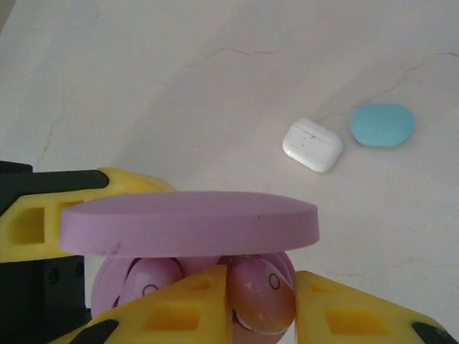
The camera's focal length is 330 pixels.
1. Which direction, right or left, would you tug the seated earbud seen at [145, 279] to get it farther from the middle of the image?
left
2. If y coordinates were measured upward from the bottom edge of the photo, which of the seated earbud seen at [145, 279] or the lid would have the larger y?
the lid
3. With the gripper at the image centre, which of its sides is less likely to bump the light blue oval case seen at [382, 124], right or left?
left
